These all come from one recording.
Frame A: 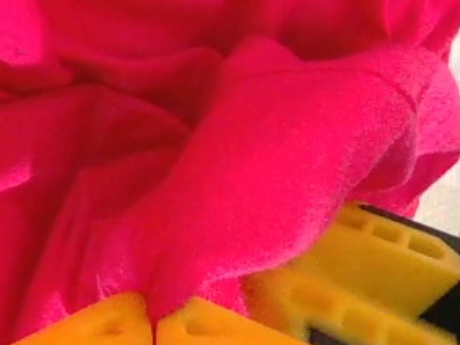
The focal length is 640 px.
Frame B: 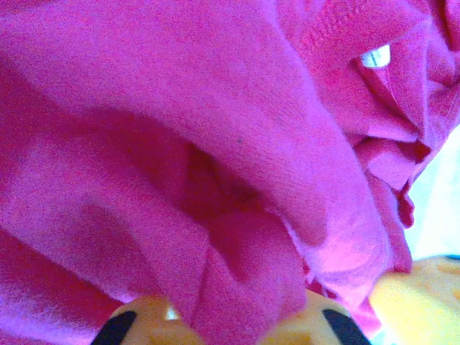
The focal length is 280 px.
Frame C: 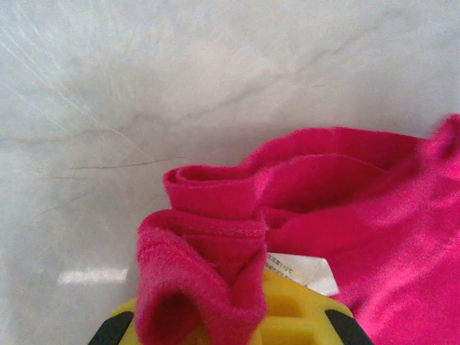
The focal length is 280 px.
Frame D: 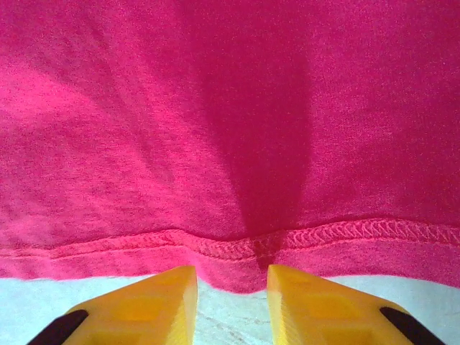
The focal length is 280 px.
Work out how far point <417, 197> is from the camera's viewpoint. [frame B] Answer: Approximately 30.0 cm.
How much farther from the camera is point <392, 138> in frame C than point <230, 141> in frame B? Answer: 5.2 cm.
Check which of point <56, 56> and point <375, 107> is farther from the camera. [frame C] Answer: Point <375, 107>.
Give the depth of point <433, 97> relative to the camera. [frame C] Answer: Approximately 15.5 cm.
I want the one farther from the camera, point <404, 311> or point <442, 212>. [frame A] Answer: Point <442, 212>.
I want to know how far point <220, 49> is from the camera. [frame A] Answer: Approximately 20.2 cm.
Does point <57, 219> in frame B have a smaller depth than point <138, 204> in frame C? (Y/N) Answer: Y.
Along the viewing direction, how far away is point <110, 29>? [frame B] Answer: Approximately 7.6 cm.
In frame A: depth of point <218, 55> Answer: Approximately 19.3 cm.
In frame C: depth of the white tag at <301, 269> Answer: Approximately 9.3 cm.
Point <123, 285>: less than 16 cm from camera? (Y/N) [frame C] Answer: Y.
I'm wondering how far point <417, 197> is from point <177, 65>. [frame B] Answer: Approximately 31.6 cm.
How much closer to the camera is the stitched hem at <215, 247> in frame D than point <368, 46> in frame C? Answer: 2.8 cm.
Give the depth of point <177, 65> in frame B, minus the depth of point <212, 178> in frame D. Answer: -2.0 cm.
